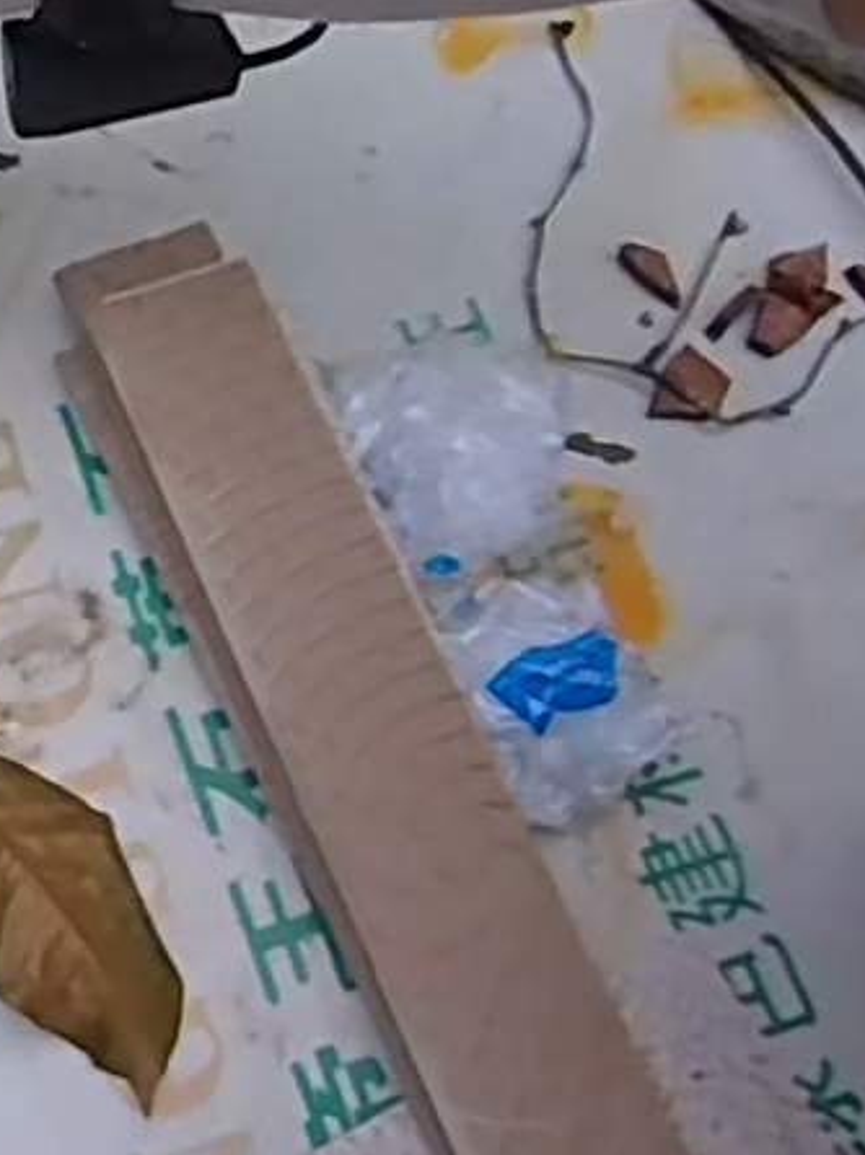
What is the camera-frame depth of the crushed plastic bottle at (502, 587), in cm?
53.4
